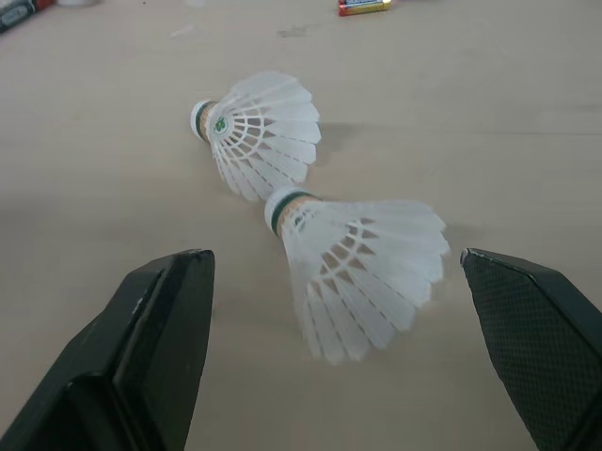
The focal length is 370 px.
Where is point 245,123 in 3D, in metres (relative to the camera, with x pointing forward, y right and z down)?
(0.212, -0.032, -0.059)

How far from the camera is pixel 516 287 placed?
77 millimetres

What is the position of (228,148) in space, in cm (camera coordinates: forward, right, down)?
(21.1, -4.2, -4.4)

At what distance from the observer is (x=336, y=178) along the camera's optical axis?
21.0 centimetres

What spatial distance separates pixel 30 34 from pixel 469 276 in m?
0.50

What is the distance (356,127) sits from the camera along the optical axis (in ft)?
0.77

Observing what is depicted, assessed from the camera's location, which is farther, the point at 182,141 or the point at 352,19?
the point at 352,19

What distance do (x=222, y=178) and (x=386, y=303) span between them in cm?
12.4

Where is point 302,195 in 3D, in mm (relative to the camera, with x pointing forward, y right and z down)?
(172, 0, -14)

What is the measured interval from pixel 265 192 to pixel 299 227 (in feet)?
0.18

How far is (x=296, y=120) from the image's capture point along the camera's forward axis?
8.48 inches

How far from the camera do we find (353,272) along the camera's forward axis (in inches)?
5.84

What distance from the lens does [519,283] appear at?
76mm

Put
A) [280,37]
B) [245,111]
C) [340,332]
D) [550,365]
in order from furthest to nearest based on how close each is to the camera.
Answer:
[280,37] > [245,111] > [340,332] > [550,365]

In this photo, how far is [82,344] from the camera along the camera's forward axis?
0.06m

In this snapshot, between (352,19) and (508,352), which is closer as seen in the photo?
(508,352)

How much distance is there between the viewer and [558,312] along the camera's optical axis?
0.07m

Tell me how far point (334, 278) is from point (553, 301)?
0.09 m

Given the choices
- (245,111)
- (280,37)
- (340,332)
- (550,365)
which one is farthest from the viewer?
(280,37)

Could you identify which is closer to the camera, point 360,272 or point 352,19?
point 360,272

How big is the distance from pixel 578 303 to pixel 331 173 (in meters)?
0.16

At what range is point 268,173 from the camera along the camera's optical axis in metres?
0.21

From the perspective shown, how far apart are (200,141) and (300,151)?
0.07m
